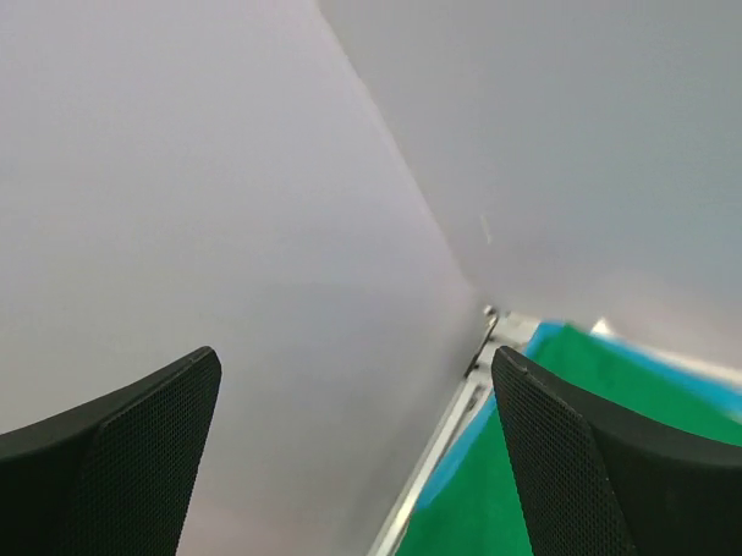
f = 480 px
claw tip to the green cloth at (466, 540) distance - 13.4 cm
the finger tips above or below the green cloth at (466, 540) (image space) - above
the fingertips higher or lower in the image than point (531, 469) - higher
